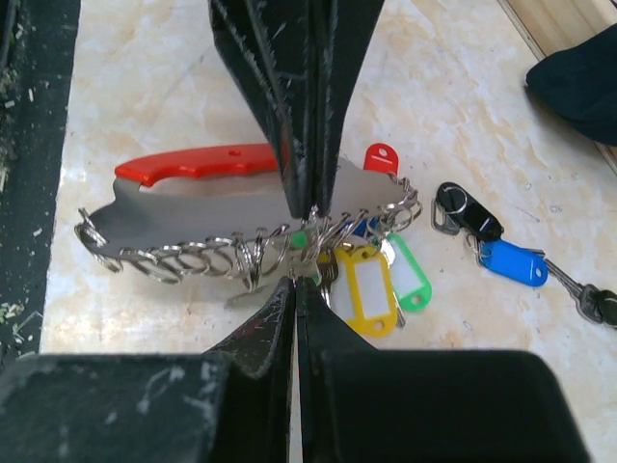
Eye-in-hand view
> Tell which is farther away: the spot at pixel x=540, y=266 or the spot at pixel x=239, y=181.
The spot at pixel x=540, y=266.
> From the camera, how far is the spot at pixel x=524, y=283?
~23.6 cm.
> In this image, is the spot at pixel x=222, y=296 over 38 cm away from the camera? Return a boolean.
False
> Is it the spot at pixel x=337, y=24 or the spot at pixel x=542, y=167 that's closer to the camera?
The spot at pixel x=337, y=24.
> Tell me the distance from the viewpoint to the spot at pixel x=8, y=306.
~18.2 cm.
